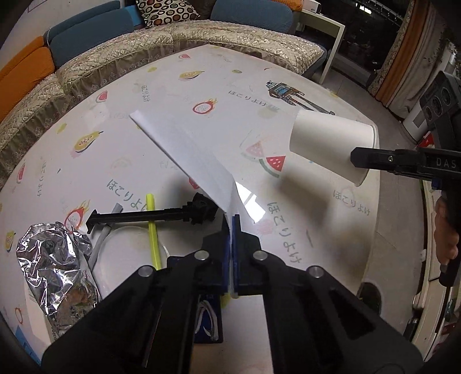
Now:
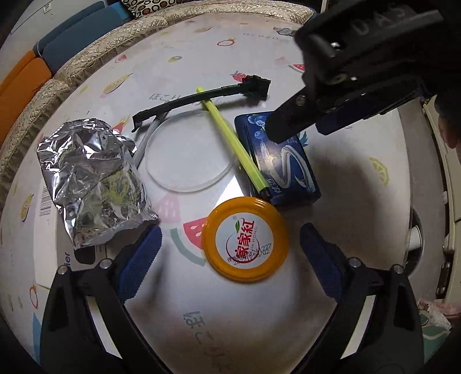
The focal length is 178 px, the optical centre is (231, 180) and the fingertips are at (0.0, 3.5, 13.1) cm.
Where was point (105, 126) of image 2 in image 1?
[64, 230]
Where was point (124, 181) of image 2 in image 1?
[81, 289]
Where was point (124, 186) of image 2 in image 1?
[81, 291]
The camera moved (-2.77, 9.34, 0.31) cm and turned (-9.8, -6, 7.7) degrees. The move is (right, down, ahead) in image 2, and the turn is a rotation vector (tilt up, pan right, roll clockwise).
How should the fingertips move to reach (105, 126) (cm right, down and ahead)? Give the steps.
Same point in image 1: (64, 230)
Lens distortion: too large to triangulate
Depth ≈ 13.5 cm
Right of the camera ≈ -12.2 cm
Down from the camera ≈ -5.2 cm
From the fingertips = (right, down, depth) - fingertips = (-12.2, -5.2, 13.5) - (0.0, 3.5, 13.1) = (-12.2, -8.7, 0.4) cm
Between the fingers? no
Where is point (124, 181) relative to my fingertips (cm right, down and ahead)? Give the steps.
Same point in image 1: (81, 289)
Lens distortion: too large to triangulate
Depth ≈ 12.0 cm
Right of the camera ≈ -8.3 cm
Down from the camera ≈ 0.1 cm
From the fingertips = (right, down, depth) - fingertips = (-8.3, 0.1, 12.0) - (0.0, 3.5, 13.1) = (-8.3, -3.4, -1.1) cm
Between the fingers? no
